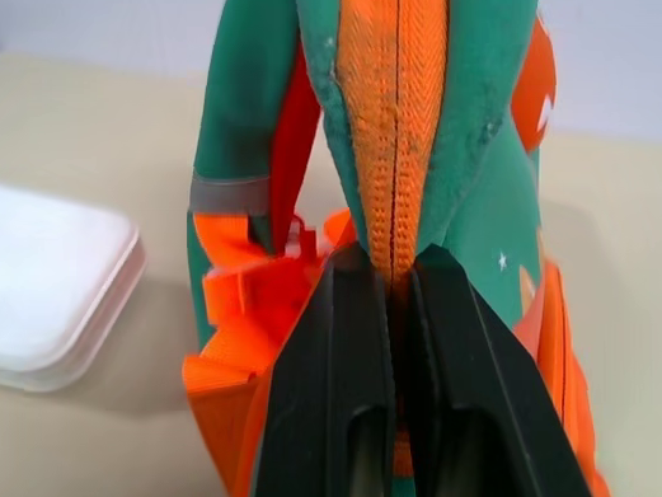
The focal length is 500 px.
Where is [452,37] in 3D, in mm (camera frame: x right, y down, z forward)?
(20, -35, 80)

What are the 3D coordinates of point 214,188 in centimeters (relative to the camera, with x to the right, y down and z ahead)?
(-3.7, -1.9, 15.9)

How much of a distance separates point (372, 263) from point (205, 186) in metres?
0.097

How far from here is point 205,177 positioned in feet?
0.521

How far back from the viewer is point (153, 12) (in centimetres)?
49.8

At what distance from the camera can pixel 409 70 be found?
78 mm

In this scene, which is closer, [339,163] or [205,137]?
[339,163]

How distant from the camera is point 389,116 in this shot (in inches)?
3.03

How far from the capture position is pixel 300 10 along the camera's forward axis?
0.273 feet

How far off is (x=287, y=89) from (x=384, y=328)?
0.090m

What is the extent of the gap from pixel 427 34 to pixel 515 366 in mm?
52

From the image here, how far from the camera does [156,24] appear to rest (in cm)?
50.5

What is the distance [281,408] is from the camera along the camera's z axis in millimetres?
61

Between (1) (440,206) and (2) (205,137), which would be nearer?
(1) (440,206)

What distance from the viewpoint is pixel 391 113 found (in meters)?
0.077

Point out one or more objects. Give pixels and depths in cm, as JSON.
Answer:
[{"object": "backpack", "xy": [389, 89], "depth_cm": 7.7}]
